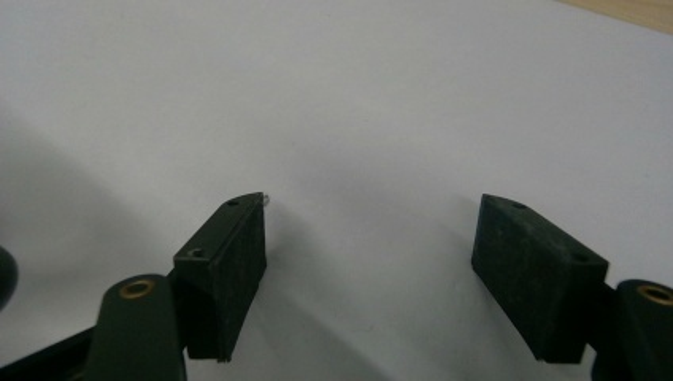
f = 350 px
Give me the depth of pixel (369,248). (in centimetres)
Around 11 cm.
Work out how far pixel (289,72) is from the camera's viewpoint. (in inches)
It's about 6 in away.
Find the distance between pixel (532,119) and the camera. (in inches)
About 5 in.
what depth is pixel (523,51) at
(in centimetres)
About 16 cm.
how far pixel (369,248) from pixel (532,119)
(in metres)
My estimate is 0.09 m.
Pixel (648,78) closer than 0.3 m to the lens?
yes
